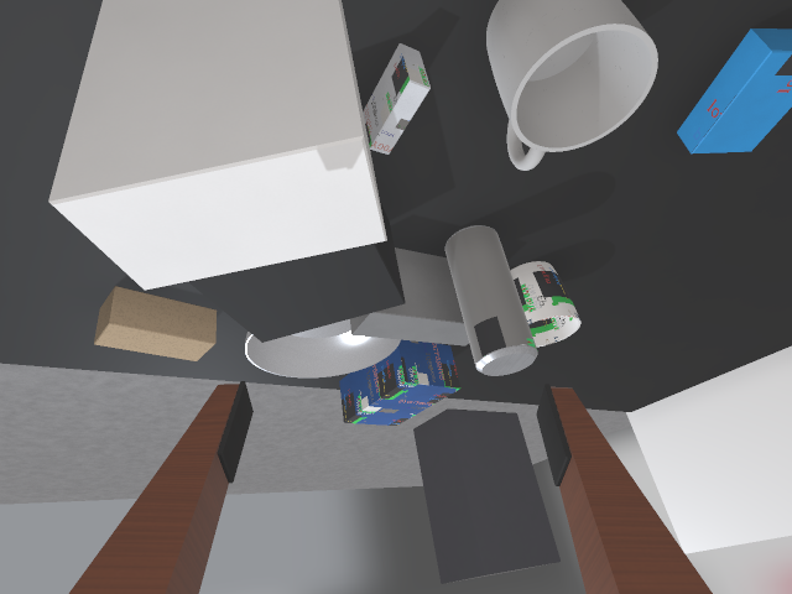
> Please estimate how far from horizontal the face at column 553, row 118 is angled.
Approx. 88 degrees
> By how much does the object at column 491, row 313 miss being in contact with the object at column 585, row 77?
Approx. 11 centimeters
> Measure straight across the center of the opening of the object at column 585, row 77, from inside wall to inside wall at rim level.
Approx. 7 centimeters
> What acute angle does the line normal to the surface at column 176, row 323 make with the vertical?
Approx. 90 degrees
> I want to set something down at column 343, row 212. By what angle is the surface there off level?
Approx. 0 degrees
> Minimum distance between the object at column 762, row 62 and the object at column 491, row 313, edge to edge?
Approx. 17 centimeters
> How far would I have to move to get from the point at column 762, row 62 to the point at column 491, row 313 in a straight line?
Approx. 25 centimeters
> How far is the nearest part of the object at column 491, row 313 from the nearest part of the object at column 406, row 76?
Approx. 15 centimeters
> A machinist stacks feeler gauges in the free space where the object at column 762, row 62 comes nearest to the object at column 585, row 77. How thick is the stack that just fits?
Approx. 11 centimeters
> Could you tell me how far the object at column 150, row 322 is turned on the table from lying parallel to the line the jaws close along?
Approx. 42 degrees
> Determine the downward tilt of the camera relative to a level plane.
Approx. 31 degrees
